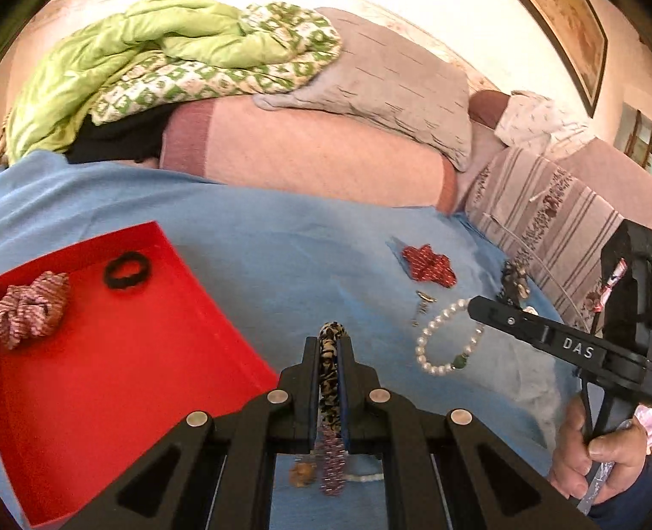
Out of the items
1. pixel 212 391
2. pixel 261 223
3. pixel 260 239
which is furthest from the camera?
pixel 261 223

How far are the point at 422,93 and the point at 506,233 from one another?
0.466 m

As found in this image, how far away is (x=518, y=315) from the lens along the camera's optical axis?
0.145 metres

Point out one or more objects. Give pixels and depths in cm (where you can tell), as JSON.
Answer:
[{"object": "red tray", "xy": [117, 376], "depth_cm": 14.4}, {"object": "purple brooch", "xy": [331, 465], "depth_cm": 14.8}, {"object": "red-and-white striped scrunchie", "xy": [30, 309]}, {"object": "black hair tie", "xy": [127, 270]}, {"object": "leopard-print scrunchie", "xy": [329, 367], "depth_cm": 10.7}, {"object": "pearl strand", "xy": [365, 478]}]

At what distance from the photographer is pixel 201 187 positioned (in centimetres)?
43.1

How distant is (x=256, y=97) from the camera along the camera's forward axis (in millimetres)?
454

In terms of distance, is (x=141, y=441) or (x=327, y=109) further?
(x=327, y=109)

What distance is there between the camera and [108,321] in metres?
0.174

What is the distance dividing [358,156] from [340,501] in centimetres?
62.4

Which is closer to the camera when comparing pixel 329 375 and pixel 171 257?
pixel 329 375

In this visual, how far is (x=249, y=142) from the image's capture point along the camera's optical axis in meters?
0.476

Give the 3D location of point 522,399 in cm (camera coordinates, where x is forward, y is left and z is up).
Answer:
(24.9, -27.2, -18.2)

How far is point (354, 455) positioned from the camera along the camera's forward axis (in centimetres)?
16.5

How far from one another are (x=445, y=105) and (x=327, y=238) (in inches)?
24.00

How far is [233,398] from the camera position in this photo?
0.176 metres

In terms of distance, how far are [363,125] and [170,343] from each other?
60.0cm

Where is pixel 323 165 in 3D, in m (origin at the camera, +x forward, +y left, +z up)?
(0.557, 0.006, 0.222)

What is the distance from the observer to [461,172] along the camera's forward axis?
0.751 meters
